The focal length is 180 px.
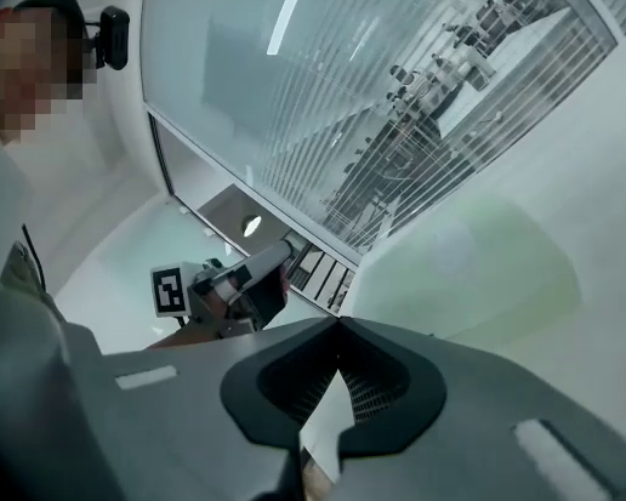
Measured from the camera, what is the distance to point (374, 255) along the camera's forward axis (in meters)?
0.60

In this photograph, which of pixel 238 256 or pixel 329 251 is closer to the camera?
pixel 329 251

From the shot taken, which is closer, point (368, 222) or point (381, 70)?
point (381, 70)

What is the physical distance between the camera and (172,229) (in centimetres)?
135.1

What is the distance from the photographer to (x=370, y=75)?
27.6 cm

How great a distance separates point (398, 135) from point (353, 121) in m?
0.12

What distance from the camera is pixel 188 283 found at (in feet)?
0.63

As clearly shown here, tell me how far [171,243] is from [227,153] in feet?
3.58

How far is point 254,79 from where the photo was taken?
38.7 centimetres

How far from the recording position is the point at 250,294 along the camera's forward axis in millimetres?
224

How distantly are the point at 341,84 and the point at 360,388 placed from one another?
1.692ft

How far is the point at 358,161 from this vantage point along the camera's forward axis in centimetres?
45.4

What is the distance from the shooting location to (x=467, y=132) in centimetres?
25.8

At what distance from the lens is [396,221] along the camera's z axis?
53.1 cm

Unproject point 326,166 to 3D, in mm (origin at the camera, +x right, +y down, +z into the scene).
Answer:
(38, -252, 515)

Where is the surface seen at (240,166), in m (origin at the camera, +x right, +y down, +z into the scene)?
(-0.294, -0.323, 0.670)

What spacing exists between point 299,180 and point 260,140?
7.46 inches

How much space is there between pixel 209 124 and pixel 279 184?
0.38 meters

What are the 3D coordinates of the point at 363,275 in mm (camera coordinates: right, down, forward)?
(161, 85, 577)

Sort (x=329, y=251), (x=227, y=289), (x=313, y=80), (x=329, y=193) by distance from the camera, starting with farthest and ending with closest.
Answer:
1. (x=329, y=251)
2. (x=329, y=193)
3. (x=313, y=80)
4. (x=227, y=289)

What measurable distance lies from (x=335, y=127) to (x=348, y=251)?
1.517 ft

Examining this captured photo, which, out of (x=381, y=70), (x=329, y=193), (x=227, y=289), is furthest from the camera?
(x=329, y=193)

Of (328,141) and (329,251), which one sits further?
(329,251)
